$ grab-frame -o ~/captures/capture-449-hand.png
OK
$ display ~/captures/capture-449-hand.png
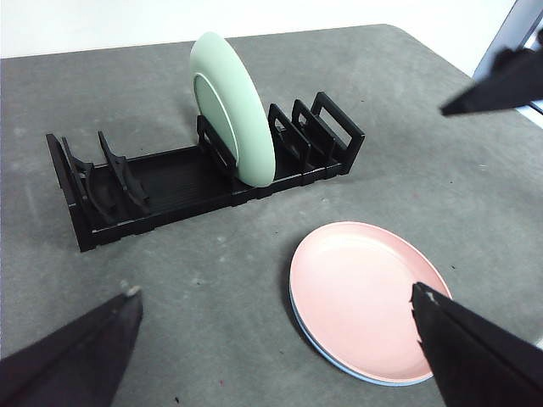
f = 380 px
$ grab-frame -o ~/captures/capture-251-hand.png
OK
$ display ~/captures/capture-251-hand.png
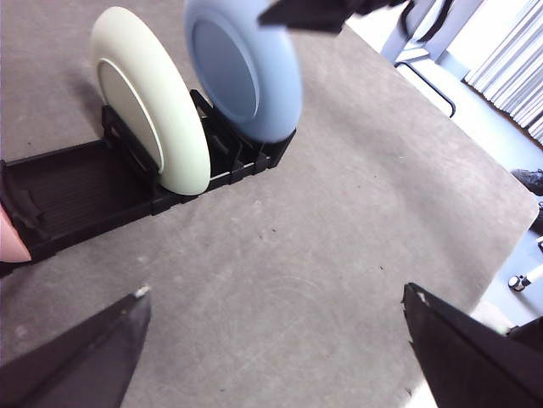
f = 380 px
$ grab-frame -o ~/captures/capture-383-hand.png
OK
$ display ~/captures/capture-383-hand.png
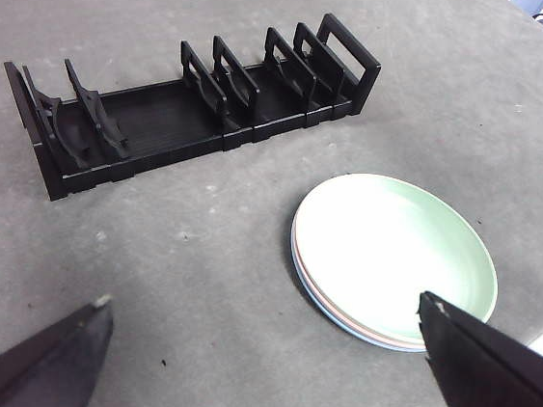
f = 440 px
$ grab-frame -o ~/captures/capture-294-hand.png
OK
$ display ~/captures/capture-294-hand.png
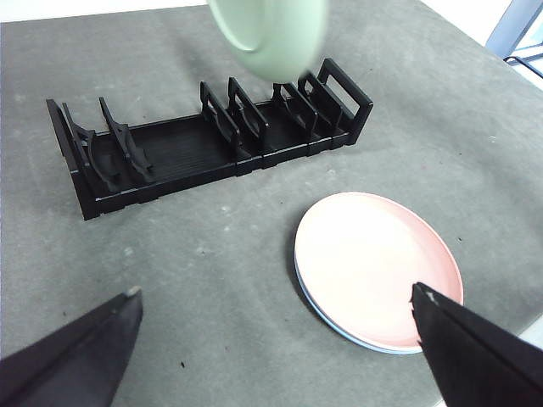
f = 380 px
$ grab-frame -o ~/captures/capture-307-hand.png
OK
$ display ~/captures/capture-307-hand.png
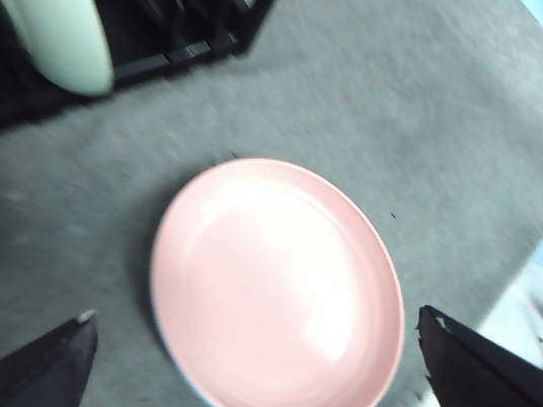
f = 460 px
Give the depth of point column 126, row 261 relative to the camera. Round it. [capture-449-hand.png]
Close to 44 centimetres.
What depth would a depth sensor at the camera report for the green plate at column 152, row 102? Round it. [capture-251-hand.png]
Close to 33 centimetres.
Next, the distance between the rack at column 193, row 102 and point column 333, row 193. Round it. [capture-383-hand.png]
Roughly 21 centimetres in a straight line.
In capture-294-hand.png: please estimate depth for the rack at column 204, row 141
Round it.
About 54 centimetres.
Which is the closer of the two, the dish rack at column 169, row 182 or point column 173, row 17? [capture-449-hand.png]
The dish rack at column 169, row 182 is nearer the lens.
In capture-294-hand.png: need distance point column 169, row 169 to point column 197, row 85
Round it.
Close to 20 centimetres.
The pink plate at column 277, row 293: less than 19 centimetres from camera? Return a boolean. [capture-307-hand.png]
False
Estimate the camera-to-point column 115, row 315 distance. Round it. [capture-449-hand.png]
The depth is 10 centimetres.
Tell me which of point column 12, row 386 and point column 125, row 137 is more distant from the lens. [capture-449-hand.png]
I'd go with point column 125, row 137.
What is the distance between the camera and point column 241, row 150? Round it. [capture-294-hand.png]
It's about 51 centimetres away.
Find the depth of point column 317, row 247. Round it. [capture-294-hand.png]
About 47 centimetres.
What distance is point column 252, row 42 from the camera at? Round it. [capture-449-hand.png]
Estimated at 87 centimetres.
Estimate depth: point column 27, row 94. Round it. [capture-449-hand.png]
Point column 27, row 94 sits about 60 centimetres away.
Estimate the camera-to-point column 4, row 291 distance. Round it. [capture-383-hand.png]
Maybe 37 centimetres.
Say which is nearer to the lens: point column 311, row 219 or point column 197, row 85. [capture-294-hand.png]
The closer one is point column 311, row 219.
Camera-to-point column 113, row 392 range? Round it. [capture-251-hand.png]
Roughly 10 centimetres from the viewpoint.
